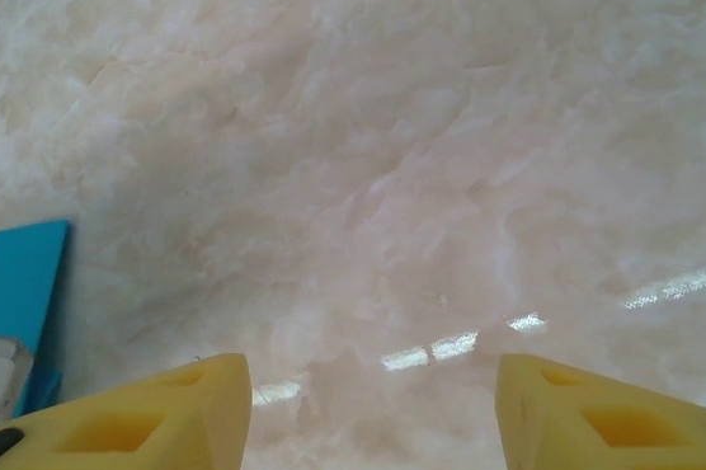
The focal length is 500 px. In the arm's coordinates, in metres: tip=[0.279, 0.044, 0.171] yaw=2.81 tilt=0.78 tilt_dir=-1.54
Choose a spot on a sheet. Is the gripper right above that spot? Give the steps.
Sheet: at (15, 292)
Going straight down, the gripper lands at: (484, 344)
Offset right in the image: about -0.319 m
Offset up in the image: about 0.031 m
Image right, in the arm's axes = (cos(yaw), sin(yaw)) = (cos(2.81), sin(2.81)) = (-0.946, 0.326)
Image up, in the arm's axes = (-sin(yaw), cos(yaw)) = (-0.326, -0.946)
Move = offset right * image right + offset up * image up = -0.319 * (-0.946, 0.326) + 0.031 * (-0.326, -0.946) = (0.292, -0.133) m
Target = tip + move = (0.279, 0.044) + (0.292, -0.133) = (0.571, -0.089) m
Distance to move = sqrt(0.292^2 + (-0.133)^2) = 0.321 m
Lined up (within 0.02 m)? 0.321 >= 0.02, so no
